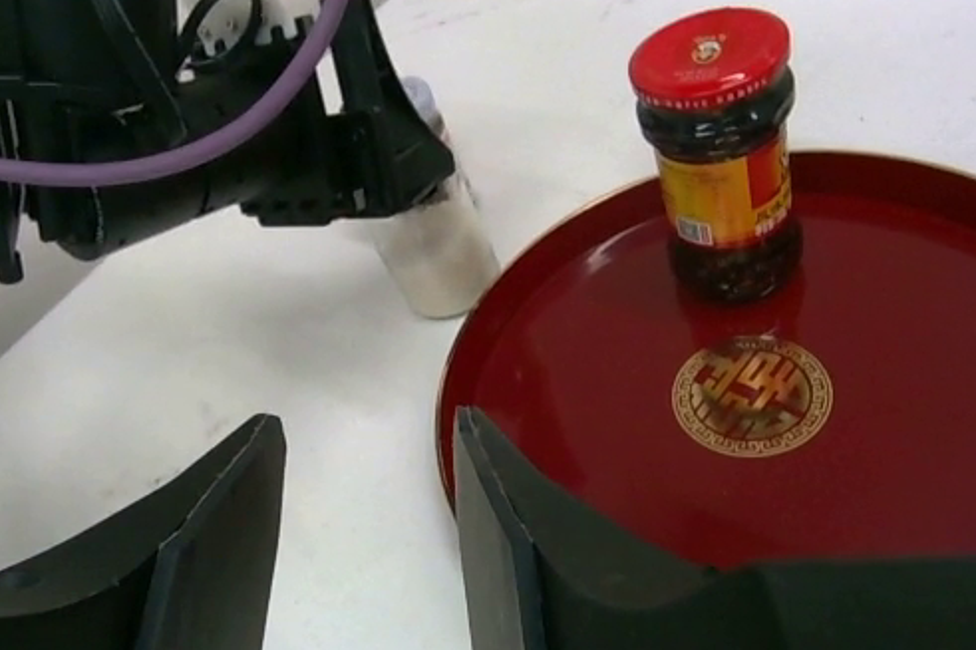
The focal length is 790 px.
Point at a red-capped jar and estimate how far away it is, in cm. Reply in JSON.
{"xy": [714, 82], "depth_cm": 31.7}
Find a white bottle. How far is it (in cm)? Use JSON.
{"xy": [436, 251], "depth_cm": 44.8}
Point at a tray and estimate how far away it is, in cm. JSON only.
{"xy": [837, 418], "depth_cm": 34.5}
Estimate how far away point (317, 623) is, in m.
0.39
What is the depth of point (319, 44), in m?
0.29
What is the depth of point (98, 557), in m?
0.08
